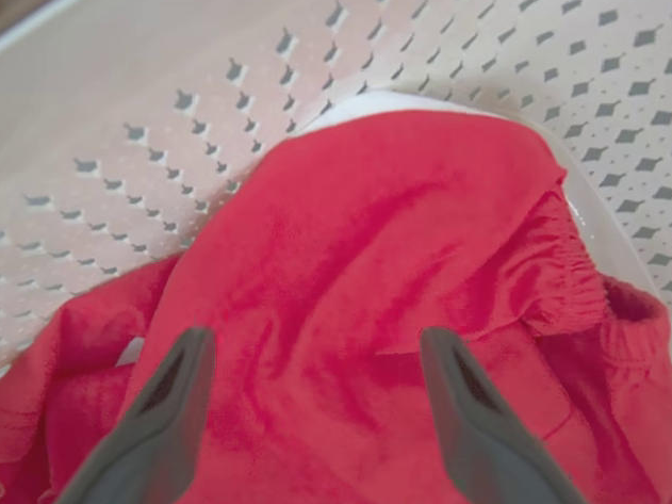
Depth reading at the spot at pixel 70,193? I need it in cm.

12.2 centimeters

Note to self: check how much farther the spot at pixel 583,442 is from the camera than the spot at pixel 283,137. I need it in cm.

2.5 centimeters

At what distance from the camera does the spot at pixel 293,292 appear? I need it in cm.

17.1 centimeters

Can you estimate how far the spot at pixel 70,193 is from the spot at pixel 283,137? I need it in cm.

6.7 centimeters

